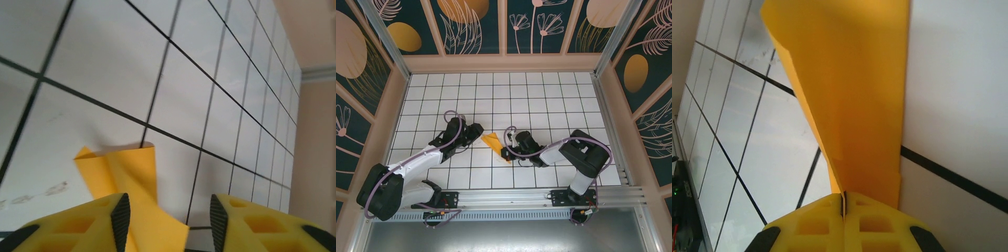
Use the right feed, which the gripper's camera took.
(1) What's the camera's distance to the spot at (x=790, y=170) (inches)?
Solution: Roughly 5.7 in.
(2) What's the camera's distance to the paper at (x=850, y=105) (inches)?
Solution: Roughly 4.0 in.
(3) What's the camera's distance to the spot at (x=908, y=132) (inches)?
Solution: Roughly 3.5 in.
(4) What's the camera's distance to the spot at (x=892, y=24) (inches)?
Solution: Roughly 3.7 in.
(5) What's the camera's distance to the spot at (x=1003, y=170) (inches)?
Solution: Roughly 2.5 in.
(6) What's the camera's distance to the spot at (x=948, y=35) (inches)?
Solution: Roughly 3.2 in.
